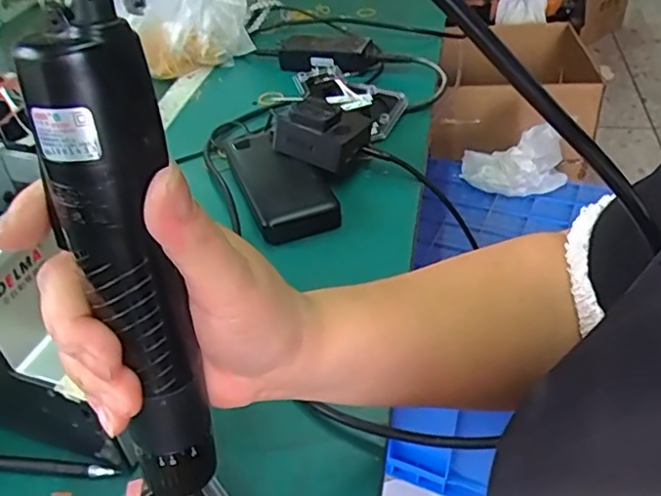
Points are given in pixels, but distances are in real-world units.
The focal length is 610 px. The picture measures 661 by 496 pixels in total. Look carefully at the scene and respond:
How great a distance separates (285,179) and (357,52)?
285 mm

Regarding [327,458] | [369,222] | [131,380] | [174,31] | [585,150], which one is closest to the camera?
[131,380]

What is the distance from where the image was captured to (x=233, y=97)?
0.795 m

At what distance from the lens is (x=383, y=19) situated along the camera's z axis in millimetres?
958

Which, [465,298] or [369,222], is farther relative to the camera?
[369,222]

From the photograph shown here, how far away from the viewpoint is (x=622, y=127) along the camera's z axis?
208.7 cm

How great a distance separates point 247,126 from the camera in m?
0.695

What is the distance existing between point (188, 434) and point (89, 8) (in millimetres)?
170

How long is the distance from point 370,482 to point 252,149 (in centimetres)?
36.6

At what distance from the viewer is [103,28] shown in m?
0.179

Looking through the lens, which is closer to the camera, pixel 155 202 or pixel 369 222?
pixel 155 202

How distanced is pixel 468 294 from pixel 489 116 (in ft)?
4.069

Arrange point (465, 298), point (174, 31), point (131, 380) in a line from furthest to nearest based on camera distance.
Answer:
point (174, 31) → point (465, 298) → point (131, 380)

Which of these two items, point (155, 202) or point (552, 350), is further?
point (552, 350)

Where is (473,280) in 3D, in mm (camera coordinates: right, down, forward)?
(76, 17, 323)

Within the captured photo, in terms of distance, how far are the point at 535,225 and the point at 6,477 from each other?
1.004 m

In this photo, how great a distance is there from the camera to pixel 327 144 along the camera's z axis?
1.889 feet

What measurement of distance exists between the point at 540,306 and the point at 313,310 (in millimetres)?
131

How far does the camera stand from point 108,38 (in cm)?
18.0

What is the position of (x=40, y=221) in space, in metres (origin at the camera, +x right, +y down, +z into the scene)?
(-0.106, -0.010, 0.221)

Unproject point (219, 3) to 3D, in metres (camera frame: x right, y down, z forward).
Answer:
(-0.153, -0.336, 0.836)

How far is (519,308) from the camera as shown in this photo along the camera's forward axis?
0.323m

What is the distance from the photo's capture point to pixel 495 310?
0.318m
